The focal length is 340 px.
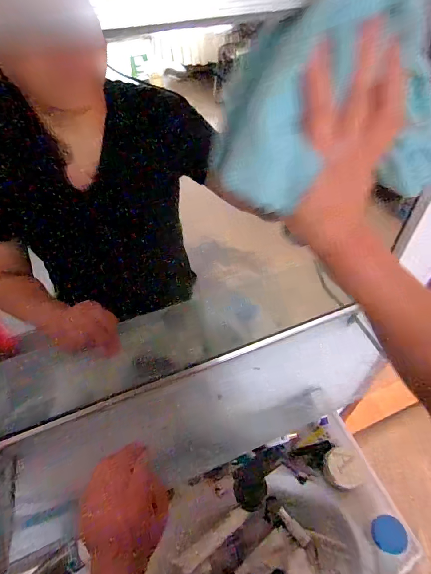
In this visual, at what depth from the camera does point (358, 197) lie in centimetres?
30.8

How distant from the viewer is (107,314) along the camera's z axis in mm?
695

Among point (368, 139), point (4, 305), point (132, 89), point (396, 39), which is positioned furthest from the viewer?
point (132, 89)

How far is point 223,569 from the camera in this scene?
2.123ft

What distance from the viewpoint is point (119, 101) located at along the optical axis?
618 mm

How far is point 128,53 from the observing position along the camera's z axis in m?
0.618

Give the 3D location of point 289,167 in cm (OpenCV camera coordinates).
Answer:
(5.8, -9.2, 26.1)

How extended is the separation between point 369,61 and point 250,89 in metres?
0.084

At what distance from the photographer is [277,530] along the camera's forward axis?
696 millimetres

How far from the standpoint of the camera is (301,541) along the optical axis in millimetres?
681

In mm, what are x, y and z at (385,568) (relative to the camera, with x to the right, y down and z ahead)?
(309, 513, 615)

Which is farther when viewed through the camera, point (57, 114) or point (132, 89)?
point (132, 89)

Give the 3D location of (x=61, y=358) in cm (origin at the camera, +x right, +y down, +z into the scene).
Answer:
(-27.4, 12.8, 60.3)

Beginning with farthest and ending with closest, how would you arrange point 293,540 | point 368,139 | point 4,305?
point 293,540, point 4,305, point 368,139

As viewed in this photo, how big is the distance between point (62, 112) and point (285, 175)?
432 mm

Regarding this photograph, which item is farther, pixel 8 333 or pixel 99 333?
pixel 99 333

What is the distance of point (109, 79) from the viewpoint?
23.63 inches

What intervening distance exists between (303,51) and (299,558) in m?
0.824

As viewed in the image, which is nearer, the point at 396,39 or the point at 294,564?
the point at 396,39

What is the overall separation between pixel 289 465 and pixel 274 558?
166mm

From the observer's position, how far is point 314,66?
8.99 inches

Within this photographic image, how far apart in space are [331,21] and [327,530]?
32.27 inches

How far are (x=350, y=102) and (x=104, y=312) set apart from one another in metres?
0.578
